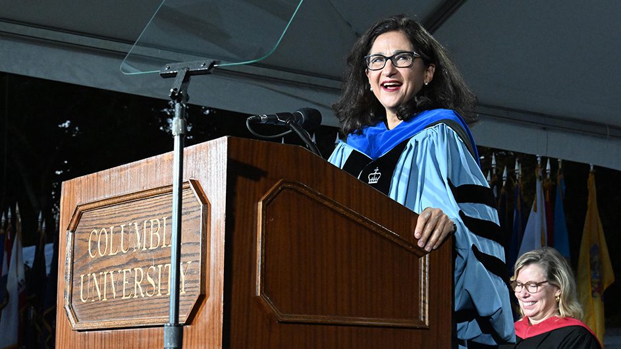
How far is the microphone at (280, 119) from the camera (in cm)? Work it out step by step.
Edge pixels: (248, 117), (320, 125)
Real size parallel to the image plane ≈ 19.7 cm
Size in pixels = √((320 - 248)² + (125 - 117)²) = 72 px
Focal length ≈ 810 px
Distance from the camera = focal length · real size / size in pixels = 810 · 19.7 / 72 = 221.6 cm
